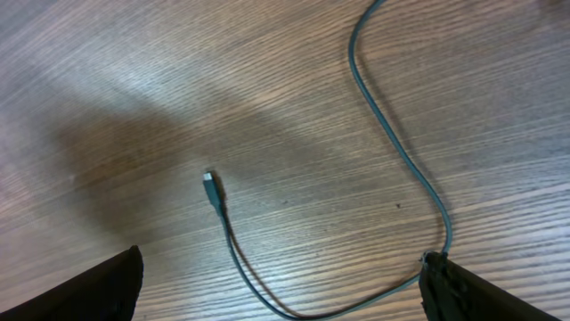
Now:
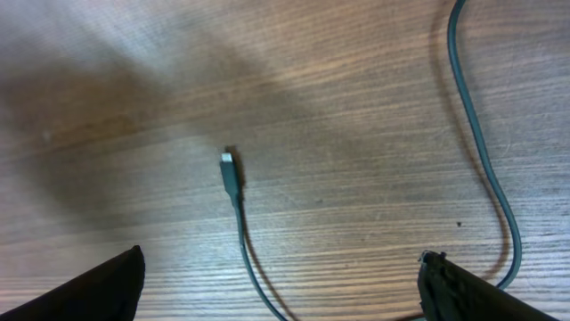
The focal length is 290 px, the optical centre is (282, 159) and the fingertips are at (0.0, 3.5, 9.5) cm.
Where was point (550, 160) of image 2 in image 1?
[454, 144]
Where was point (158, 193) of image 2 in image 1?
[160, 214]
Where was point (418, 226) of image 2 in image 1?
[366, 212]
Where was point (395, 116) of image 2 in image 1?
[328, 126]
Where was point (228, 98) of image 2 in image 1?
[202, 130]
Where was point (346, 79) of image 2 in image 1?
[286, 103]
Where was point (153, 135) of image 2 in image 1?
[150, 167]
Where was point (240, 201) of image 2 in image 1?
[224, 211]
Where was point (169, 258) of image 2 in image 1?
[176, 267]
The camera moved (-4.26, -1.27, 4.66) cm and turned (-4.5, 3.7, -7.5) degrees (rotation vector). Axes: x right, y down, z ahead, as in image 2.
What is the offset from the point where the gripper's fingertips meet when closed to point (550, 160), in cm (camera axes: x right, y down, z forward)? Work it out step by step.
In image 1: (454, 144)
Lens distortion: small
Without the rotation = (454, 144) rotated by (4.5, -3.7, 7.5) degrees = (432, 143)
Disparity in x = 432 - 550 = -118 px
Pixels from centre = 432 - 282 = 150 px
Depth = (focal length * move right - pixels from centre * move ahead) / disparity = (290 * (-4.26) - 150 * 4.66) / (-118) = (-1235.4 - 699) / (-118) = -1934.4 / (-118) = 16.4 cm
Right of the camera ≈ 15.4 cm
Down from the camera ≈ 0.1 cm
Offset = (right, down, depth) - fingertips = (15.4, 0.1, 16.4) - (0.0, 3.5, 9.5) = (15.4, -3.4, 6.9) cm
Between the fingers? no
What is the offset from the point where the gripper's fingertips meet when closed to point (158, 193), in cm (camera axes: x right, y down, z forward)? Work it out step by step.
In image 1: (160, 214)
Lens distortion: small
Without the rotation = (160, 214) rotated by (4.5, -3.7, 7.5) degrees = (134, 174)
Disparity in x = 134 - 158 = -24 px
Pixels from centre = 134 - 282 = -148 px
Depth = (focal length * move right - pixels from centre * move ahead) / disparity = (290 * (-4.26) - (-148) * 4.66) / (-24) = (-1235.4 - (-689.68)) / (-24) = -545.72 / (-24) = 22.7 cm
Right of the camera = (x - centre x) * depth / focal length = (158 - 282) * 22.7 / 290 = -9.7 cm
Down from the camera = (y - centre y) * depth / focal length = (193 - 159) * 22.7 / 290 = 2.7 cm
Offset = (right, down, depth) - fingertips = (-9.7, 2.7, 22.7) - (0.0, 3.5, 9.5) = (-9.7, -0.8, 13.2) cm
Between the fingers? no
